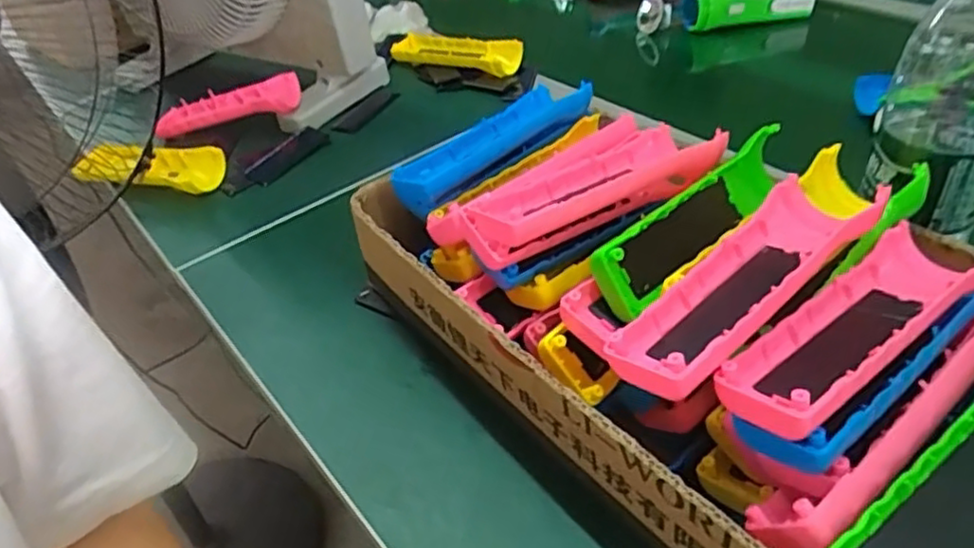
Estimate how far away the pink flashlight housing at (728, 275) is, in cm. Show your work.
Edge pixels: (652, 394), (881, 185)
True size ≈ 13.8 cm
Apparent size = √((881 − 652)² + (394 − 185)²) = 310 px
Focal length ≈ 690 px
Depth = focal length × true size / apparent size = 690 × 13.8 / 310 = 30.7 cm
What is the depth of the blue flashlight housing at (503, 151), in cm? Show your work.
Edge pixels: (399, 201), (590, 82)
True size ≈ 15.3 cm
Apparent size = √((590 − 399)² + (201 − 82)²) = 225 px
Depth = focal length × true size / apparent size = 690 × 15.3 / 225 = 46.9 cm
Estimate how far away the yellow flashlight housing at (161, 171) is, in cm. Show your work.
Edge pixels: (73, 168), (226, 171)
True size ≈ 14.2 cm
Apparent size = √((226 − 73)² + (171 − 168)²) = 153 px
Depth = focal length × true size / apparent size = 690 × 14.2 / 153 = 64.0 cm
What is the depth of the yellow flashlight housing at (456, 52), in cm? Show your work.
Edge pixels: (389, 50), (522, 59)
True size ≈ 15.0 cm
Apparent size = √((522 − 389)² + (59 − 50)²) = 133 px
Depth = focal length × true size / apparent size = 690 × 15.0 / 133 = 77.8 cm
